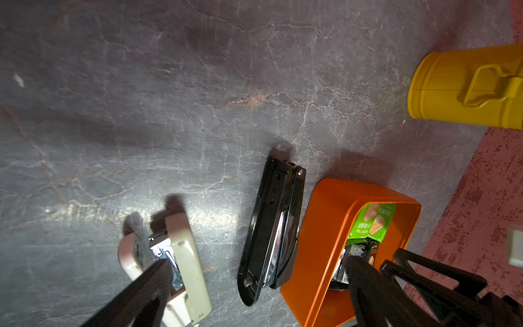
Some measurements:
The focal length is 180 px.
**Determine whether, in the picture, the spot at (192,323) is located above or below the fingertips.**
The spot at (192,323) appears below the fingertips in the picture.

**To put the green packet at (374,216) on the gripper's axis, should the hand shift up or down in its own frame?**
In the tool frame, the vertical direction toward the green packet at (374,216) is down.

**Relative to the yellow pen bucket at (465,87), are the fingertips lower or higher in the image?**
The fingertips are lower in the image.

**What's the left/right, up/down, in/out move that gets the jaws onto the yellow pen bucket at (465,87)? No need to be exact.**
Approximately 25 cm to the right, 6 cm up and 17 cm forward.

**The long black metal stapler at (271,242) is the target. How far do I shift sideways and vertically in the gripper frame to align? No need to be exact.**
Aligning the claw with the long black metal stapler at (271,242) in the gripper frame takes 1 cm to the right and 6 cm down.

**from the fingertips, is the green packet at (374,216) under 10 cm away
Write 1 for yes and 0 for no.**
0

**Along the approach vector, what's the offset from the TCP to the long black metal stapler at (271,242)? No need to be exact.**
It's 7 cm.

